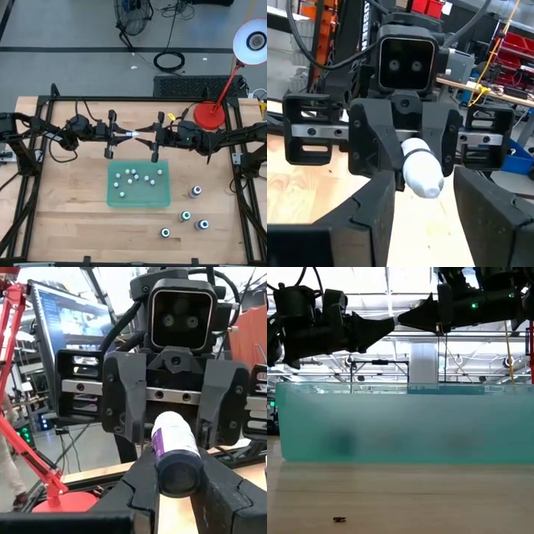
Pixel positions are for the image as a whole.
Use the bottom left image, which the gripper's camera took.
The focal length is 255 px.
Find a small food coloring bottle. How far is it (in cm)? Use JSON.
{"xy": [174, 449], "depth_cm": 8.8}
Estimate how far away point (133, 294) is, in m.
0.27
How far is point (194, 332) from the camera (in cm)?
20.7
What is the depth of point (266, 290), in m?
4.05
